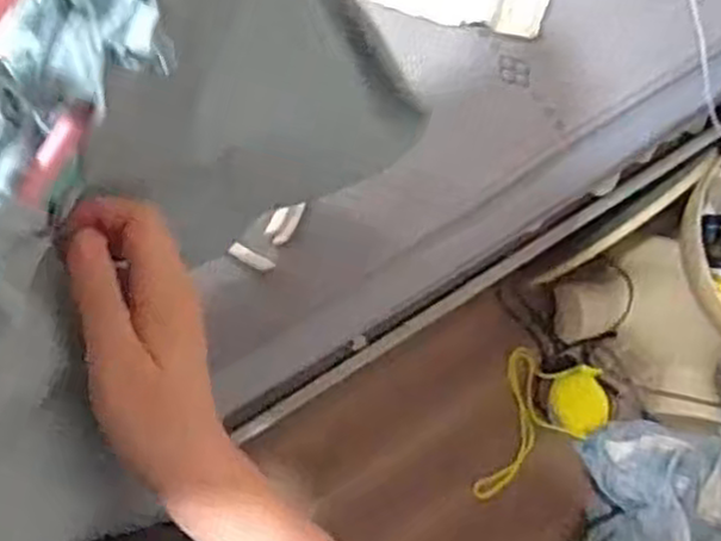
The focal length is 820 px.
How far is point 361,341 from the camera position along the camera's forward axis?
3.834ft

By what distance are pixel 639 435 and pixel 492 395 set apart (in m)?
0.229

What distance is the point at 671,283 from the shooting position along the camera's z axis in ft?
4.970

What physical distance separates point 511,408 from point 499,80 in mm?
662

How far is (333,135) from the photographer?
592 mm

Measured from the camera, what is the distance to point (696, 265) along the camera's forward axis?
1245 mm

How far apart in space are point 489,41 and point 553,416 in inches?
28.56

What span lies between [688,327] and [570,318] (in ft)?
0.589

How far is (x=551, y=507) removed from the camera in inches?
57.84

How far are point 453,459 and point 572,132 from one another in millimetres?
640

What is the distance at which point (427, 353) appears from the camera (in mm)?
1481

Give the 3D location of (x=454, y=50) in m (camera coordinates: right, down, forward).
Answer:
(0.110, -0.272, 1.023)

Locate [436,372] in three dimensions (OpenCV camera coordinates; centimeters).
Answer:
(11.7, 16.6, 147.8)

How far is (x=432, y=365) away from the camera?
1.479m

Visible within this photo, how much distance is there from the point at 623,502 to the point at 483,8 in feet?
2.790

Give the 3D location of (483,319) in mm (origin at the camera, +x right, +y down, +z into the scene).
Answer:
(198, 77, 1508)

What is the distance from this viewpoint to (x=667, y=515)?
145.9 centimetres

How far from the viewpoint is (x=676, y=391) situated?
1.540 metres
